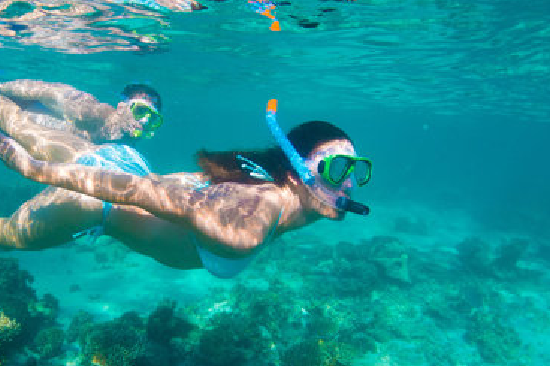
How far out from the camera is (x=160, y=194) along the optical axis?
11.2 ft

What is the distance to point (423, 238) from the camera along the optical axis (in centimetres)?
2574

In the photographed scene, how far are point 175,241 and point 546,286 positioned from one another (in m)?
20.2

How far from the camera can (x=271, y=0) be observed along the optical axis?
44.9ft

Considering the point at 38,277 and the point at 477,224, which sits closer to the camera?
the point at 38,277

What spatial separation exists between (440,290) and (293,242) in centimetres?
613

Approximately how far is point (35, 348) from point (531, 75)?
2565 centimetres

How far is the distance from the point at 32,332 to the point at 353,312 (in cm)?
907

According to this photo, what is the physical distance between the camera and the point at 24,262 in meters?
13.0

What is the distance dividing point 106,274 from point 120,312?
3.60 metres

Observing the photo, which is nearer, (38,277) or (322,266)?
(38,277)

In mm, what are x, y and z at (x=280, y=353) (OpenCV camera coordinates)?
(39, 3385, 8235)

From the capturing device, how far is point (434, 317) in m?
14.2

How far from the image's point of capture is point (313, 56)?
2250 centimetres

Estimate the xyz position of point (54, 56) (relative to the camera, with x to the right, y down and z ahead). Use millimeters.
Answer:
(-11437, -6580, 20252)

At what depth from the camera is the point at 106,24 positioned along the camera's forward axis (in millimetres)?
15126

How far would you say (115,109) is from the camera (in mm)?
8259

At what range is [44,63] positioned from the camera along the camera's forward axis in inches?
862

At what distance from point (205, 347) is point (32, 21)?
1359 cm

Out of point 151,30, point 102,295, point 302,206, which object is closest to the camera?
point 302,206

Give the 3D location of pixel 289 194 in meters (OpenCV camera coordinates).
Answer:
(0.09, 0.13, 3.98)

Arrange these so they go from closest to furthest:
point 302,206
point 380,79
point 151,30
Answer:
point 302,206 → point 151,30 → point 380,79
